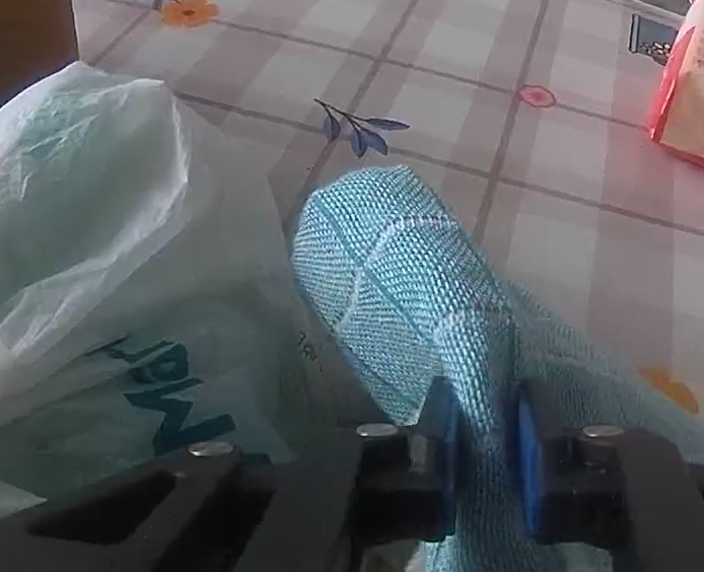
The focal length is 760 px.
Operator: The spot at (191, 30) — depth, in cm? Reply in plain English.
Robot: Somewhere near 43.1 centimetres.
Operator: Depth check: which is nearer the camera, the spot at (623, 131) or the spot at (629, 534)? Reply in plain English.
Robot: The spot at (629, 534) is closer to the camera.
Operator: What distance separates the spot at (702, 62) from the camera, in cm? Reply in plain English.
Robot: The depth is 34.3 centimetres.
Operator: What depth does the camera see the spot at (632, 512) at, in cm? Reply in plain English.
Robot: That's 7.2 centimetres.
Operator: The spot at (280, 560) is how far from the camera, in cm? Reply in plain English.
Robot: It's about 6.9 centimetres away.
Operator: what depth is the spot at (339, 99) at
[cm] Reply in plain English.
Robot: Somewhere near 39.5 centimetres.
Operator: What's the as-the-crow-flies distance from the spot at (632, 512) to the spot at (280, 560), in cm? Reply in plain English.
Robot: Straight line: 3.6 centimetres.
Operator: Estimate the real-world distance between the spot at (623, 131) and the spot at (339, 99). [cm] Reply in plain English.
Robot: approx 15.7 centimetres
